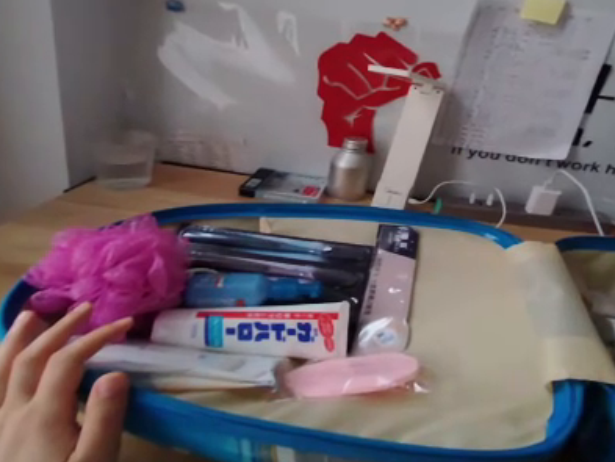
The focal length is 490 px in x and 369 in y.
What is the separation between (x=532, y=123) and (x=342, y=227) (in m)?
0.405

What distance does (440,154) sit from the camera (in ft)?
2.586

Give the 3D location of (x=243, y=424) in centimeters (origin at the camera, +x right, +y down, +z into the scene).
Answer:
(-3.1, 13.5, 32.3)

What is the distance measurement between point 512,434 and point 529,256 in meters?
0.211

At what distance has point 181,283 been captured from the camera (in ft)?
1.515

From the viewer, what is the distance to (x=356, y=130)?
31.14 inches

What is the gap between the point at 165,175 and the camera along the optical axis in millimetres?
876

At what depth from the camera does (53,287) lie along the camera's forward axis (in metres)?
0.430

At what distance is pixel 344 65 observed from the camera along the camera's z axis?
0.715 metres

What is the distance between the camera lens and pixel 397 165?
765mm

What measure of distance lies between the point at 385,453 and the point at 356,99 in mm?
624

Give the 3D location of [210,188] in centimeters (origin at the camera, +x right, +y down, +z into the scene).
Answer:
(-15.2, -9.7, 83.2)

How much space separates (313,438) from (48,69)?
643 millimetres

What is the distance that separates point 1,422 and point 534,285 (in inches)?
14.81

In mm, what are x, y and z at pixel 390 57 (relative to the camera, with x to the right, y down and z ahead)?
(123, -346, 686)

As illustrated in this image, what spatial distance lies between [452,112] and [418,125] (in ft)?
0.250

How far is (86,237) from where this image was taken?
1.456 ft

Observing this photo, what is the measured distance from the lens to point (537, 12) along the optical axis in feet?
1.899
